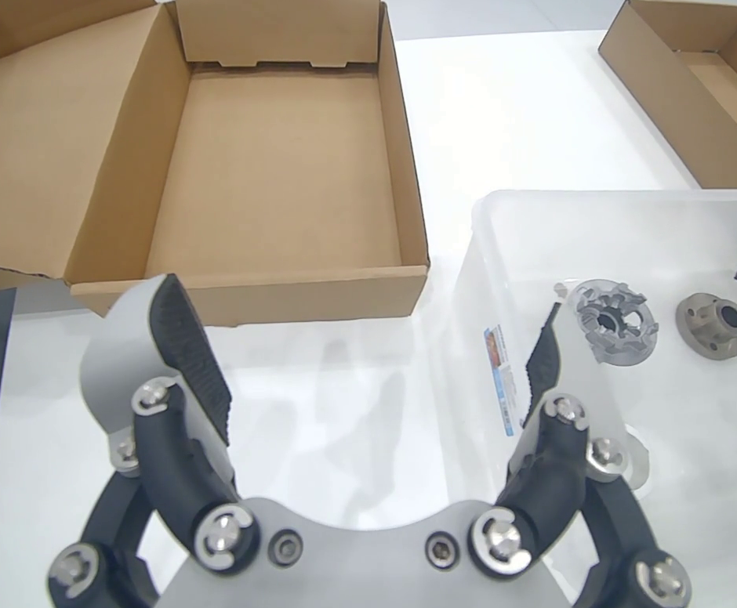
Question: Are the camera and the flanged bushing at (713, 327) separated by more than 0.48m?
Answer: nope

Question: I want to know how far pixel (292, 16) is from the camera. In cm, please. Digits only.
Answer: 34.9

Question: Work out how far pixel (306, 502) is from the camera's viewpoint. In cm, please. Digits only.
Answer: 23.5

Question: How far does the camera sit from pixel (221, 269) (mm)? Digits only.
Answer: 294

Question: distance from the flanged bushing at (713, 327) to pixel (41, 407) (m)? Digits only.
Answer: 0.493

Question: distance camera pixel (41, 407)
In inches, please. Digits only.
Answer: 9.5

